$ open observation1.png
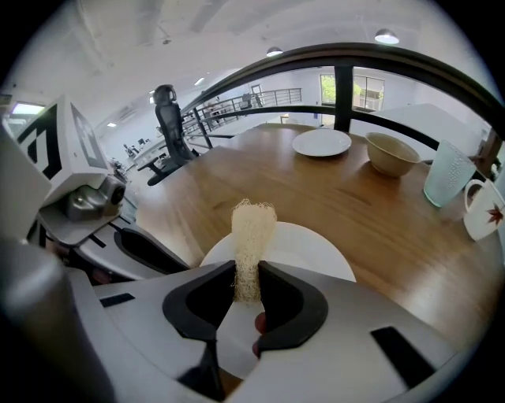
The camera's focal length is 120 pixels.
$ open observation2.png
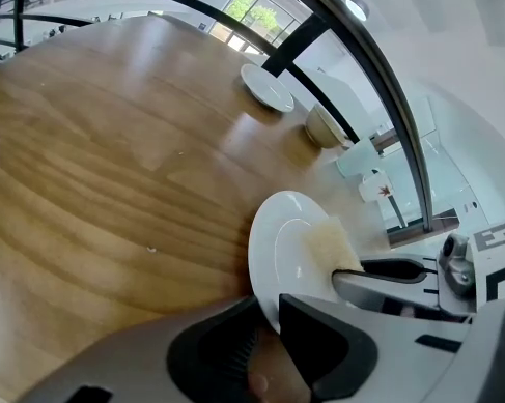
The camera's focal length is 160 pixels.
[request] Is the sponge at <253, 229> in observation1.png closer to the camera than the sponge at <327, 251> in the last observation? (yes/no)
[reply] yes
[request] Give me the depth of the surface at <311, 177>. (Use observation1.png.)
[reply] 183 millimeters
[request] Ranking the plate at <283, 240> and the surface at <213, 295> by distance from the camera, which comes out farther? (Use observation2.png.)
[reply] the plate at <283, 240>
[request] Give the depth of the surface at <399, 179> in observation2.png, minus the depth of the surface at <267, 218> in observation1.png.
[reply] 2572 millimeters
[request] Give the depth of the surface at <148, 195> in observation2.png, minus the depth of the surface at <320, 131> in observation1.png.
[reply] -175 millimeters
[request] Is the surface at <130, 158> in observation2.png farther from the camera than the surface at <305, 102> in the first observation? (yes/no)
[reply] no
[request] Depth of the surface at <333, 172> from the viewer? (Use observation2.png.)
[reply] 320 millimeters
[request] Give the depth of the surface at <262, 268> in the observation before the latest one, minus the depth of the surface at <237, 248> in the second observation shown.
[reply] -27 millimeters
